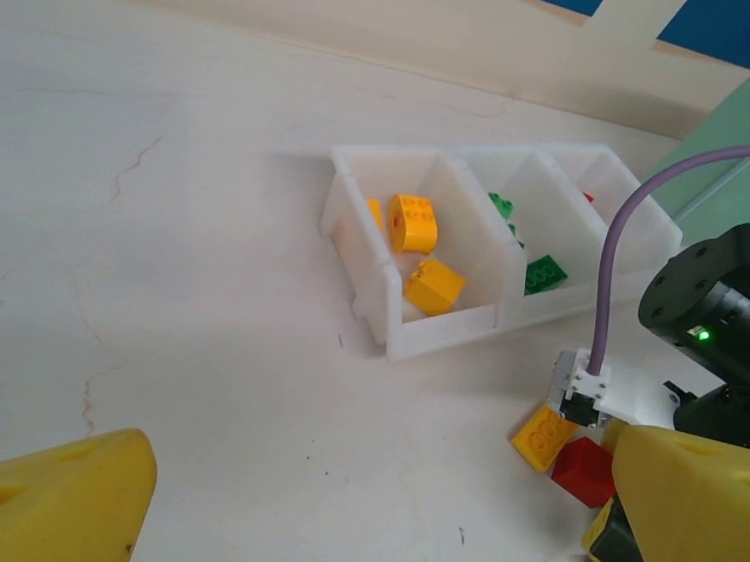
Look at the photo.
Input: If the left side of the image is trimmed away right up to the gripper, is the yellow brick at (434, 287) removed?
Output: No
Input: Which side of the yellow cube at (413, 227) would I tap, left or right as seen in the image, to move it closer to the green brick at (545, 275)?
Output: Left
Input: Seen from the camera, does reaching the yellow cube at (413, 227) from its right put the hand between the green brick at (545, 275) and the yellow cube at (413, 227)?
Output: Yes
